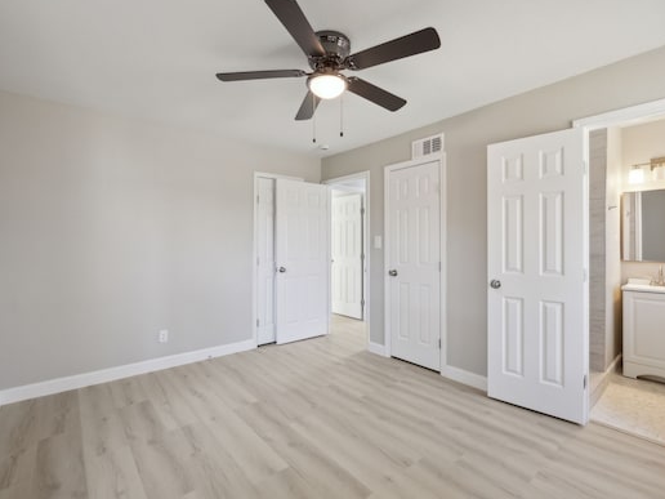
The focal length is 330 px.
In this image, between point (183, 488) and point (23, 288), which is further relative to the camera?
point (23, 288)

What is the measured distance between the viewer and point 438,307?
11.2 ft

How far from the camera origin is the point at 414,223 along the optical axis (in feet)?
11.9

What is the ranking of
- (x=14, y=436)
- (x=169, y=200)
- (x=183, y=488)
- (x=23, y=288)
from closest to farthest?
(x=183, y=488)
(x=14, y=436)
(x=23, y=288)
(x=169, y=200)

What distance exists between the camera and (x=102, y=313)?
3.16m

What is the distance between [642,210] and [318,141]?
356 centimetres

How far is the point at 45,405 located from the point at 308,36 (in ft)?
11.0

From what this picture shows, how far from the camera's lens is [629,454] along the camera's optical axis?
209 cm

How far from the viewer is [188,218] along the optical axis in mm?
3685

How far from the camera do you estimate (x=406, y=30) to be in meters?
1.97

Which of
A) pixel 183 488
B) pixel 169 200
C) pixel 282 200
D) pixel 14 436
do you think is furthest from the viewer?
pixel 282 200

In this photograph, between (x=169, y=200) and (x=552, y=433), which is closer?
(x=552, y=433)

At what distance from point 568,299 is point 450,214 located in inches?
48.6

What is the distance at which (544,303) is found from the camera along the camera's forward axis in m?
2.60

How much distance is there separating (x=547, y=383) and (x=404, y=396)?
110 centimetres

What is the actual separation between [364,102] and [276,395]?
105 inches

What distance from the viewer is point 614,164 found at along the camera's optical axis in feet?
11.3

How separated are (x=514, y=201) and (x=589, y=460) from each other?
71.1 inches

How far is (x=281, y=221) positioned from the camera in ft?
14.2

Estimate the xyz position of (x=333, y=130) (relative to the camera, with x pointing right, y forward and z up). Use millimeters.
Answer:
(2, 3684, 1313)

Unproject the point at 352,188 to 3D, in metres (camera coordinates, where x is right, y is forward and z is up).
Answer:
(0.33, 5.63, 1.02)

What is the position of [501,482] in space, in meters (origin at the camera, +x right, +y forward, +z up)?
(0.93, 1.84, -1.28)

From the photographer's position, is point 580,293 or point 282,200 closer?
point 580,293
